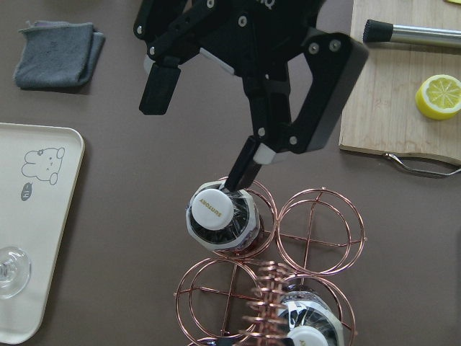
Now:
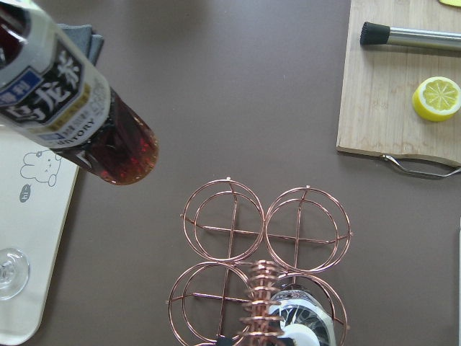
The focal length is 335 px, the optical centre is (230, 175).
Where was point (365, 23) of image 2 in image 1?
[368, 20]
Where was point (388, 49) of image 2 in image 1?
[391, 47]
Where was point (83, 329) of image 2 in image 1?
[85, 327]
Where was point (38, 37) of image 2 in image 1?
moved
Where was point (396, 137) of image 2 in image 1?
[399, 135]
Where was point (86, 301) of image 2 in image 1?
[88, 300]
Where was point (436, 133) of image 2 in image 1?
[440, 132]
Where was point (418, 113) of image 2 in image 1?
[421, 111]
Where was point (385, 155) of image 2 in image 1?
[387, 153]
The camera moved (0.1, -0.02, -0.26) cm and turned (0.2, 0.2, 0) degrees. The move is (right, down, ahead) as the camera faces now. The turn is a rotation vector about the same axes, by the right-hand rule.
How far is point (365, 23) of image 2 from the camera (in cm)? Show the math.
In image 1: (368, 20)
Lens distortion: small
Without the rotation = (368, 20) rotated by (-0.2, -0.2, 0) degrees = (366, 22)
Shift in x = 366 - 365 = 1 px, too small to triangulate
Estimated depth ~ 49.4 cm
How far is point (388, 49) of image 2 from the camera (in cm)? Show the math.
In image 1: (391, 47)
Lens distortion: small
Without the rotation = (391, 47) rotated by (-0.2, -0.2, 0) degrees = (389, 49)
Shift in x = 389 - 388 = 1 px, too small to triangulate
Estimated depth ~ 50.9 cm
